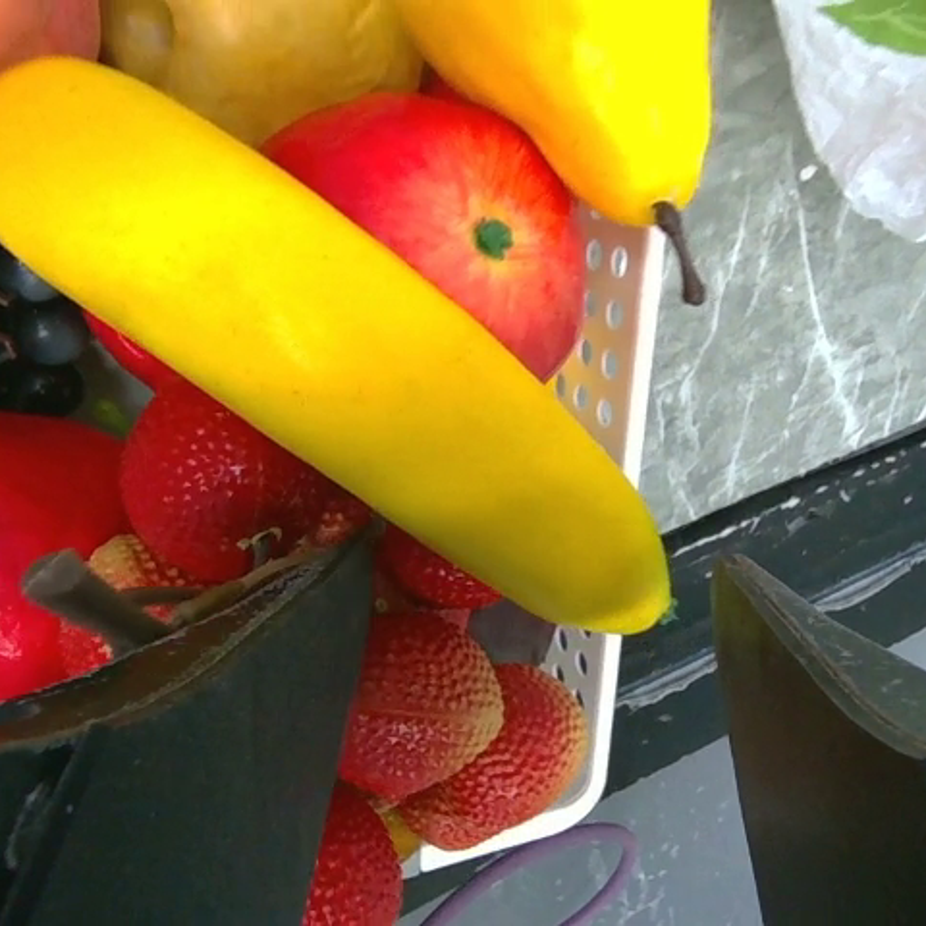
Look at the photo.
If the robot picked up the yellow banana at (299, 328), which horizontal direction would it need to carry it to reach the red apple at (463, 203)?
Right.
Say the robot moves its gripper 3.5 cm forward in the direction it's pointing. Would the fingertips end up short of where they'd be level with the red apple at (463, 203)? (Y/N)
Y.
